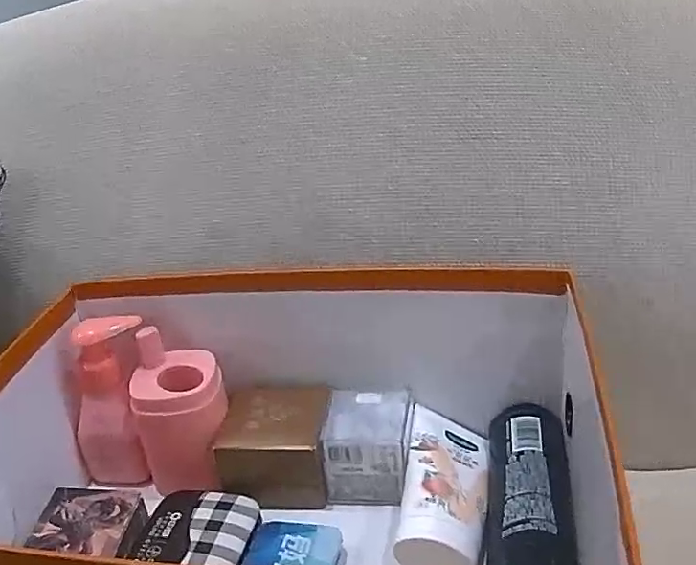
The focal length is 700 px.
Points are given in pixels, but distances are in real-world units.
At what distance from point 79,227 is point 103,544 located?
0.596 ft

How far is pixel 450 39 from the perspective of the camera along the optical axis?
14.60 inches

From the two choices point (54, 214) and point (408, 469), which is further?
point (54, 214)

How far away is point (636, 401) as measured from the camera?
396 mm

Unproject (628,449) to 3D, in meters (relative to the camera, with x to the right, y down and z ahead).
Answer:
(0.169, 0.097, 0.404)

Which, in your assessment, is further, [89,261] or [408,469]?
[89,261]

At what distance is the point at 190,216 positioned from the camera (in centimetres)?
39.4

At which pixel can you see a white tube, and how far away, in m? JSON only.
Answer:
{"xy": [442, 490], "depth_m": 0.330}

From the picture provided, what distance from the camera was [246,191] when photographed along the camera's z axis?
38.9 centimetres

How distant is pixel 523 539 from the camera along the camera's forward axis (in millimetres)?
301

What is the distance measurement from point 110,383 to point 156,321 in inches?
1.68

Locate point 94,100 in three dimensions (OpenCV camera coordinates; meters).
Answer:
(-0.145, -0.109, 0.390)

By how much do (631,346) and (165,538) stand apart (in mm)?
272

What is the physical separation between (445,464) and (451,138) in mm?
170

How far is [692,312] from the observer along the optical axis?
0.38 metres

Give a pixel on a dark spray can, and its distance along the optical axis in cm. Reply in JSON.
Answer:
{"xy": [530, 495], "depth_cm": 32.5}

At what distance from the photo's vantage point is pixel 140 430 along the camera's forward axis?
368 millimetres

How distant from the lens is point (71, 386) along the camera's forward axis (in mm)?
387
